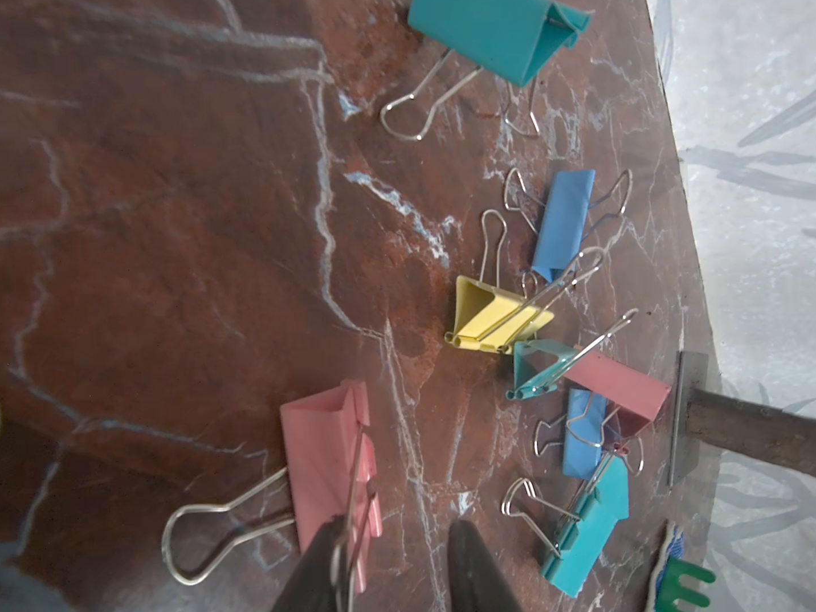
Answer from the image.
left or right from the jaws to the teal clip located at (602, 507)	right
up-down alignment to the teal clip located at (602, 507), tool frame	down by 9.9 cm
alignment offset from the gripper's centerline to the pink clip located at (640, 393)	right by 13.0 cm; down by 3.6 cm
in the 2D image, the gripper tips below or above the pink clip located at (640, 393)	below
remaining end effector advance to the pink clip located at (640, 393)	10.5 cm
